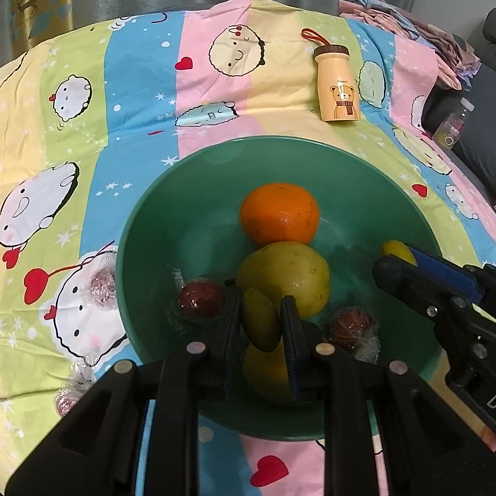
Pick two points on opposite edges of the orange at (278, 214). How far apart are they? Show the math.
Real span ≈ 6.3 cm
Edge pixels: (240, 216), (319, 212)
Span in the image = √((319 - 240)² + (216 - 212)²) = 79 px
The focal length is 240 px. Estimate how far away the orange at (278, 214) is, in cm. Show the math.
Distance from the camera = focal length × real span / span in the image = 240 × 6.3 / 79 = 19.1 cm
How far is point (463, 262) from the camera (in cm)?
23.3
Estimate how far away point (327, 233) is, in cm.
22.1
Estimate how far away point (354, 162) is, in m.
0.182
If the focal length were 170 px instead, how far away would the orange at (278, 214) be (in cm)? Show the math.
Distance from the camera = focal length × real span / span in the image = 170 × 6.3 / 79 = 13.6 cm
